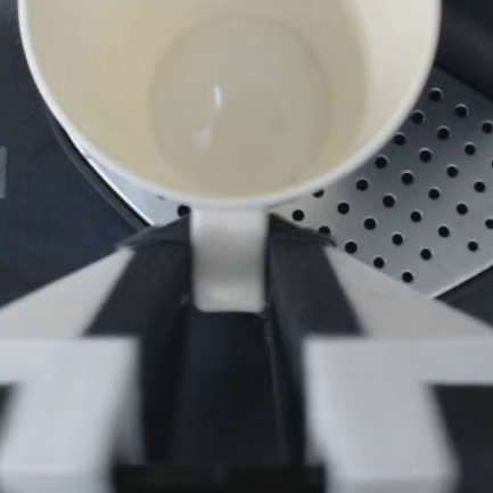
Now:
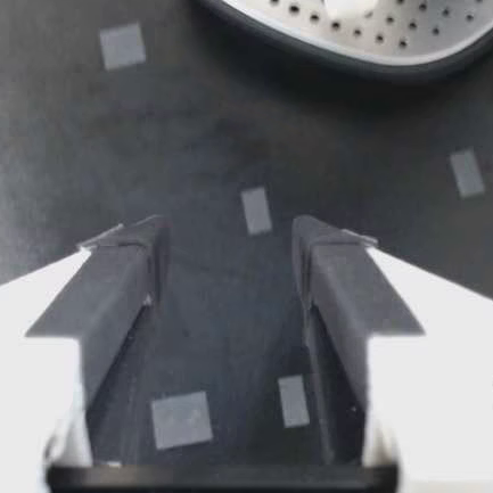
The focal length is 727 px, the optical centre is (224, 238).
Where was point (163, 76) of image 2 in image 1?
[21, 228]
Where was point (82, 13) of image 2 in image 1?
out of view
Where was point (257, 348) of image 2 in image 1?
out of view
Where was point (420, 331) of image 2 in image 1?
on the gripper
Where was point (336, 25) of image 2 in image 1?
hidden
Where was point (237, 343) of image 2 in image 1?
out of view
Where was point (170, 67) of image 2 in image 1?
[32, 217]
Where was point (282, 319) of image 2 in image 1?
out of view
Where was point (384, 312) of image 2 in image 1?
on the gripper
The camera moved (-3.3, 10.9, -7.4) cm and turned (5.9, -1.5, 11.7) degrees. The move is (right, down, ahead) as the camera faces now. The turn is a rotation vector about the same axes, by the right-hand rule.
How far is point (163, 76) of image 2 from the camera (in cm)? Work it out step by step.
In image 1: (21, 228)
Lens distortion: small
With the camera's turn undone = (21, 228) rotated by (-5.9, 1.5, -11.7) degrees = (50, 342)
Disparity in y = 342 - 76 = 266 px
Pixels from centre = 342 - 238 = 104 px
Depth = (focal length * move down - pixels from centre * move ahead) / disparity = (727 * 10.9 - 104 * (-7.4)) / 266 = (7924.3 - (-769.6)) / 266 = 8693.9 / 266 = 32.7 cm
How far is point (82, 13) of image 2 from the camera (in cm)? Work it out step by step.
In image 1: out of view, so can't triangulate
Estimated depth ≈ 33.8 cm
